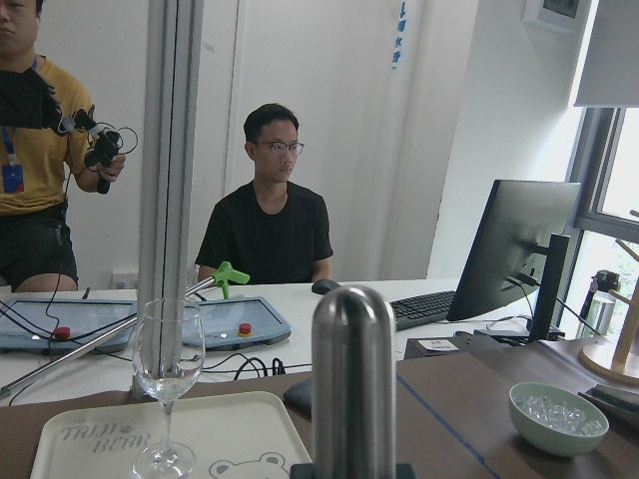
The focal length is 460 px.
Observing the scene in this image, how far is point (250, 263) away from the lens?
65.28 inches

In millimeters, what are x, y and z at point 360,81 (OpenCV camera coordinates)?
(240, -944, 2724)

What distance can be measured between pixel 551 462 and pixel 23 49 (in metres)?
1.69

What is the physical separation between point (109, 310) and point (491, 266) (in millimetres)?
895

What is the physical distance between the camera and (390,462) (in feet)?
0.39

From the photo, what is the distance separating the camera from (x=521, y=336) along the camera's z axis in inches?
47.82

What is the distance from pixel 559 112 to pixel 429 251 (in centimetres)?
105.1

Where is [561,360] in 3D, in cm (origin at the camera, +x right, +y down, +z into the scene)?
(50.3, 24.7, 96.5)

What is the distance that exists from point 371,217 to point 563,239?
5.710 feet

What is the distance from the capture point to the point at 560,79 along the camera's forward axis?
2450 mm

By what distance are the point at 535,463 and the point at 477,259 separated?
426mm

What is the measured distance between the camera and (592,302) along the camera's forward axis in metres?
1.18

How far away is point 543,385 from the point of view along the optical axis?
73.8 cm

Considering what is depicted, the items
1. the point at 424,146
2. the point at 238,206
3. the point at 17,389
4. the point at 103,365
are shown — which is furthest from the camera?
the point at 424,146

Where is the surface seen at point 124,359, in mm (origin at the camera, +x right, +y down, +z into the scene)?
(-405, 244, 962)

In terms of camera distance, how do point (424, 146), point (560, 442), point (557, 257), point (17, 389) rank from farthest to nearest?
point (424, 146), point (557, 257), point (17, 389), point (560, 442)

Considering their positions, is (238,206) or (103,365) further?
(238,206)

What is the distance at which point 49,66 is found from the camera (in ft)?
5.08

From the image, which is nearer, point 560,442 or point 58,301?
point 560,442

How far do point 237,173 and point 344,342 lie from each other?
100.26 inches

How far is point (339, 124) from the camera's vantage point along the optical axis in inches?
108.13

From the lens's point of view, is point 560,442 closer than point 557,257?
Yes

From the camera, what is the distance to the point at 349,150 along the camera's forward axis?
9.231 feet
